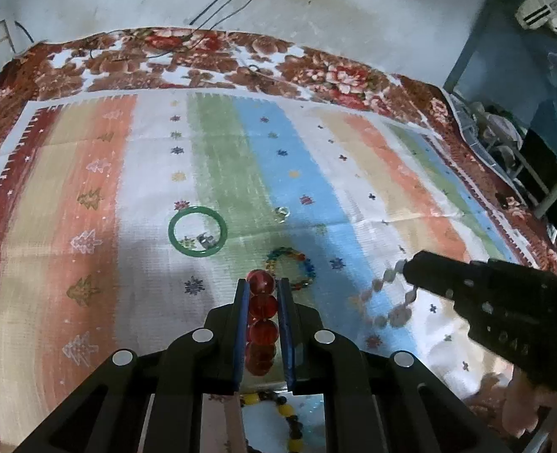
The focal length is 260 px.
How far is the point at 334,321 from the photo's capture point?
0.29 metres

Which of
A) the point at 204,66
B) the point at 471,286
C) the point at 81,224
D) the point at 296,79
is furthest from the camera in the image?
the point at 296,79

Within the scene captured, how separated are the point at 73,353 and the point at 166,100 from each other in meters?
0.52

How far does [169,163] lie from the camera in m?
0.38

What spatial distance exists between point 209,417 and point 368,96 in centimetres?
104.4

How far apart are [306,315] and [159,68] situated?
0.77m

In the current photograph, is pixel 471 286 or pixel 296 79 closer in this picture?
pixel 471 286

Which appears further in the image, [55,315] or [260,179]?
[260,179]

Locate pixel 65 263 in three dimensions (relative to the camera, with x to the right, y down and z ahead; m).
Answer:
(-0.250, 0.044, 0.228)

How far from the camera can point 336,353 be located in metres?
0.07

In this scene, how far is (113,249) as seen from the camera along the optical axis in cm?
26.3

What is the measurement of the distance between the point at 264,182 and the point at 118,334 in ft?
1.00

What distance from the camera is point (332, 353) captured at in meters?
0.07

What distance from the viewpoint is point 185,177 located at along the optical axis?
0.37 metres

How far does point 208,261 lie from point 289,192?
182 mm

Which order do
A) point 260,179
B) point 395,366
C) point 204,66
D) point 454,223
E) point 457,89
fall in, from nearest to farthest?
point 395,366 < point 260,179 < point 454,223 < point 204,66 < point 457,89

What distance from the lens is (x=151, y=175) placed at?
1.144 ft

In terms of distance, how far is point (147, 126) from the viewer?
0.42 m

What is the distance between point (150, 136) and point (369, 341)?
1.542 feet

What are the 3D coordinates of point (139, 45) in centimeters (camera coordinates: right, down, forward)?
(-45.0, -60.4, 61.4)

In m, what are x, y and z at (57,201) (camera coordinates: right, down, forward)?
(-0.313, -0.035, 0.268)

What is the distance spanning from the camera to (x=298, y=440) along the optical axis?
0.19 metres

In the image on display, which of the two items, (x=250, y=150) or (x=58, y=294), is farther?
(x=250, y=150)
